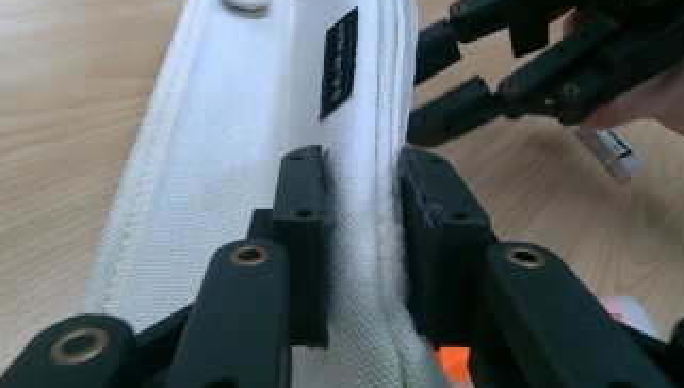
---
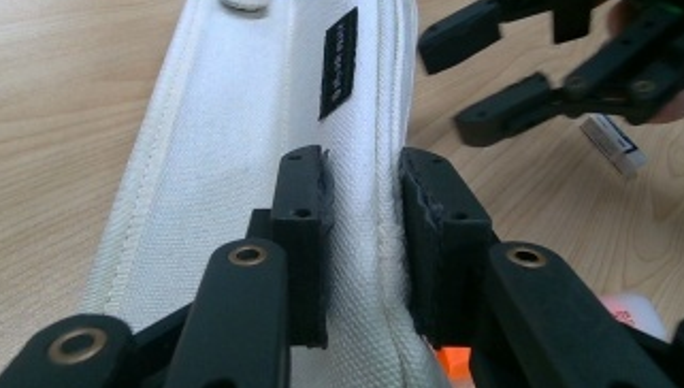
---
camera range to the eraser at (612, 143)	29.6 cm.
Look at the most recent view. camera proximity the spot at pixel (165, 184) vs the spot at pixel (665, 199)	The spot at pixel (165, 184).
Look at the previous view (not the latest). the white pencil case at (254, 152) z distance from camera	19.2 cm.
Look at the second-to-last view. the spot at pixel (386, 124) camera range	12.5 cm.
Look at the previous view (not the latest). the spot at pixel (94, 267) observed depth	15.0 cm.
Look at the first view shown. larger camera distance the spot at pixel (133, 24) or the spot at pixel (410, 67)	The spot at pixel (133, 24).
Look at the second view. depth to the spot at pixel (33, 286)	14.7 cm.
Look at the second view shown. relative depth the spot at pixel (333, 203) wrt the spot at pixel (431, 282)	2.4 cm.
